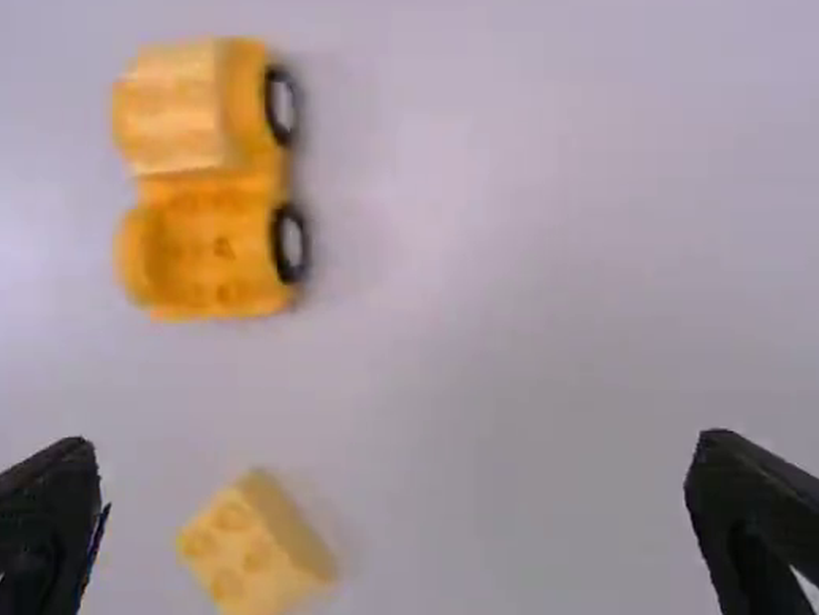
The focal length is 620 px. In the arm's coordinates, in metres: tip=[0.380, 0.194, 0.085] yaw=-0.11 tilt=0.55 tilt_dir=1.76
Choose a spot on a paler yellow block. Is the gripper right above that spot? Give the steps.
Paler yellow block: at (249, 547)
Going straight down, the gripper lands at: (462, 367)
Gap right in the image: about -0.070 m
Gap up in the image: about -0.058 m
Image right, in the arm's axes = (cos(yaw), sin(yaw)) = (cos(-0.11), sin(-0.11)) = (0.994, -0.110)
Image up, in the arm's axes = (-sin(yaw), cos(yaw)) = (0.110, 0.994)
Move = gap right * image right + gap up * image up = -0.070 * (0.994, -0.110) + (-0.058) * (0.110, 0.994) = (-0.076, -0.050) m
New position = tip + move = (0.380, 0.194) + (-0.076, -0.050) = (0.304, 0.144) m
Distance to move = sqrt((-0.076)^2 + (-0.050)^2) = 0.091 m
Lined up (within 0.02 m)? 0.091 >= 0.02, so no
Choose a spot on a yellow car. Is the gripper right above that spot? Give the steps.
Yellow car: at (206, 111)
Going straight down, the gripper lands at: (462, 367)
Gap right in the image: about -0.075 m
Gap up in the image: about 0.083 m
Image right, in the arm's axes = (cos(yaw), sin(yaw)) = (cos(-0.11), sin(-0.11)) = (0.994, -0.110)
Image up, in the arm's axes = (-sin(yaw), cos(yaw)) = (0.110, 0.994)
Move = gap right * image right + gap up * image up = -0.075 * (0.994, -0.110) + 0.083 * (0.110, 0.994) = (-0.065, 0.091) m
New position = tip + move = (0.380, 0.194) + (-0.065, 0.091) = (0.315, 0.285) m
Distance to move = sqrt((-0.065)^2 + 0.091^2) = 0.112 m
Lined up (within 0.02 m)? 0.112 >= 0.02, so no
